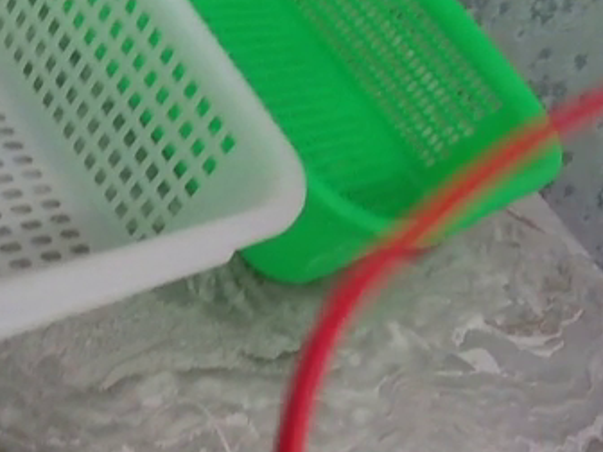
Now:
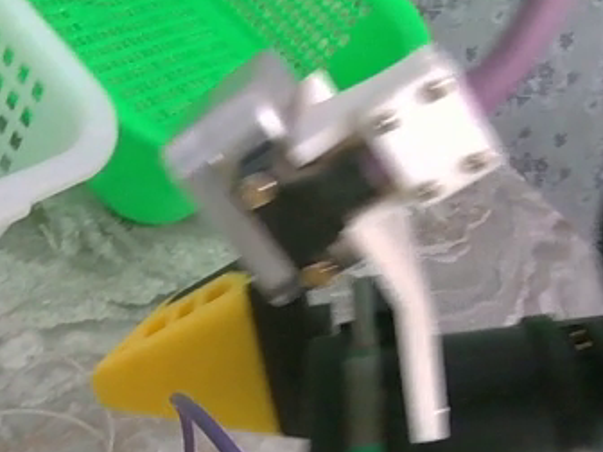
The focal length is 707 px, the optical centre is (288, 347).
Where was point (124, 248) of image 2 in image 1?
[255, 301]
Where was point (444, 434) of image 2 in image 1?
moved
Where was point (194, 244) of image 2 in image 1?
[318, 307]
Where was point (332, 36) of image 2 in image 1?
[459, 126]
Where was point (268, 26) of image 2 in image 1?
[395, 107]
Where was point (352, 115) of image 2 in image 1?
moved
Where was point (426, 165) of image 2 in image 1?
moved
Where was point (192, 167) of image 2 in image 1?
moved
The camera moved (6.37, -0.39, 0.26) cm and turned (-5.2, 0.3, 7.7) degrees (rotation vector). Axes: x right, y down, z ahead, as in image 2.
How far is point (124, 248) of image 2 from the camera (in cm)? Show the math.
In image 1: (255, 301)
Lens distortion: small
Corrected for the turn = (255, 301) rotated by (5.2, -0.3, -7.7) degrees = (241, 241)
Disparity in x = 241 - 124 = 117 px
Pixels from centre = 241 - 288 = -47 px
Depth = (focal length * move right - pixels from centre * move ahead) / disparity = (707 * 6.37 - (-47) * 0.26) / 117 = (4503.59 - (-12.22)) / 117 = 4515.81 / 117 = 38.6 cm
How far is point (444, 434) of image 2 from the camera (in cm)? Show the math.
In image 1: it moved, so can't triangulate
Depth by eye ≈ 15.1 cm
